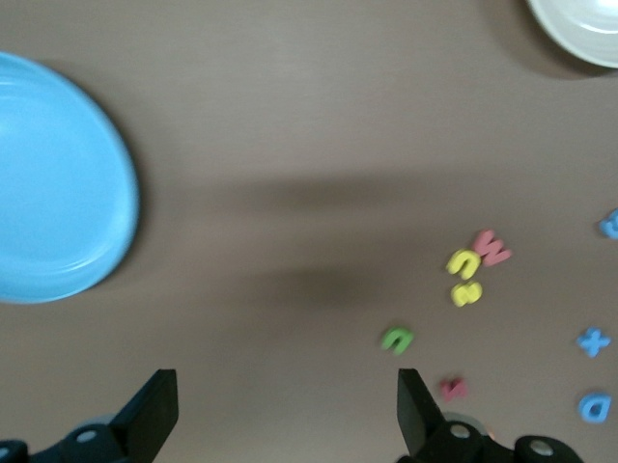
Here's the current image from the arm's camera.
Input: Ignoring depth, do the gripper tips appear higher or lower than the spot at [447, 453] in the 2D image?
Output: higher
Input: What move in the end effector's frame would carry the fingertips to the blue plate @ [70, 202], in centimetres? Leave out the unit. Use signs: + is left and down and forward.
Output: [19.6, -7.7, 15.8]
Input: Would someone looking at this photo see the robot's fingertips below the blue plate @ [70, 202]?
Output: yes
